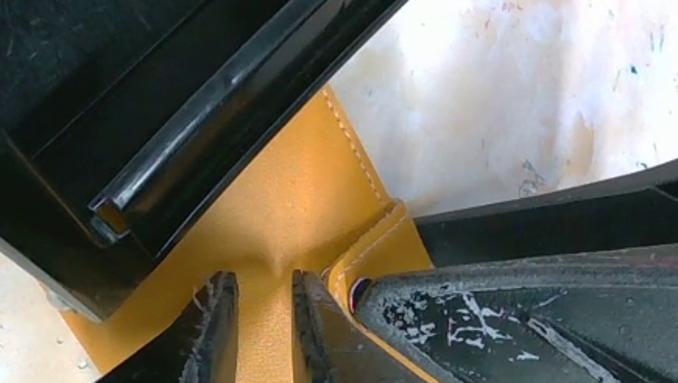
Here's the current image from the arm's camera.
Report the point-to-point distance between pixel (134, 189) and pixel (307, 329). Measure in centimetres. A rough figure will do. Just the number.
Answer:
4
In three-dimensional space, how far apart are pixel (119, 59) and pixel (337, 256) in centimetres? A rough figure will do. Just the number.
Answer:
7
Is the distance from the camera to pixel (13, 295) greater than the distance to pixel (337, 256)? (yes/no)
Answer:
No.
What is the true 3D distance from pixel (13, 295) to pixel (261, 304) in centimetres? A rough figure will do. Just the number.
Answer:
5
Find the depth of pixel (119, 59). Measure in centimetres. A rough figure will do. Just the number.
Answer:
14
Camera-to-pixel (261, 304) range in centimetres? A rough figure will do. Just the number.
Answer:
15
What's the distance from my viewpoint to pixel (577, 159) in centimetres? A rough figure will do. Just the number.
Answer:
23
Camera-to-pixel (307, 329) range in centimetres? A rough figure will do. Just the number.
Answer:
11
